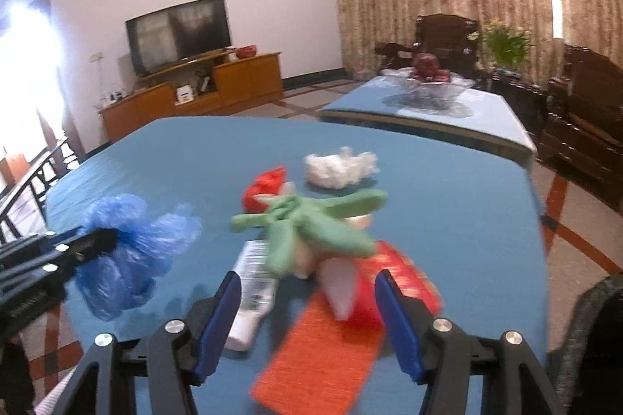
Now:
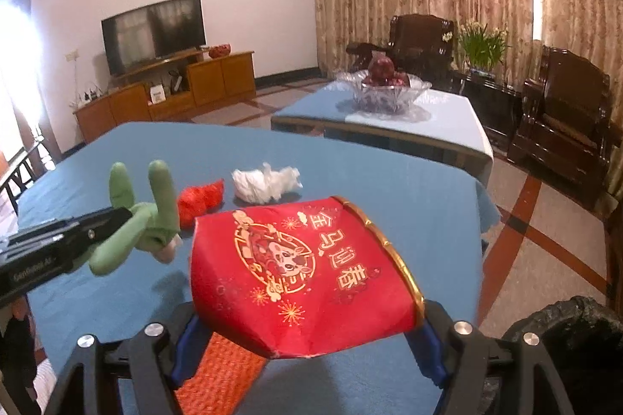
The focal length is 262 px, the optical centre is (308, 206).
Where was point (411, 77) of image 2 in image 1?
[452, 75]
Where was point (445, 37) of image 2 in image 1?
[470, 37]
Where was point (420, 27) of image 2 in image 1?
[445, 27]
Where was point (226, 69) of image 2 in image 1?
[253, 70]
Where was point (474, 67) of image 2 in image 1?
[500, 66]
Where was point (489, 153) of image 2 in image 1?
[530, 147]
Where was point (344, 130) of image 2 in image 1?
[392, 124]
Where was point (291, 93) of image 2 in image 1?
[319, 94]
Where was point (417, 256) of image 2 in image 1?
[493, 235]
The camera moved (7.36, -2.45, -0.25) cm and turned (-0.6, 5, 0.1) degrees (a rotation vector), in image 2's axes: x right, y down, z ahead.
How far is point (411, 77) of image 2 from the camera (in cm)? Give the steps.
Same point in image 1: (452, 75)
Lens distortion: too large to triangulate
Depth by eye ≈ 66.9 cm
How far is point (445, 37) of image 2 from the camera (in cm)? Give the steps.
Same point in image 1: (470, 37)
Lens distortion: too large to triangulate
Depth by eye ≈ 147.4 cm
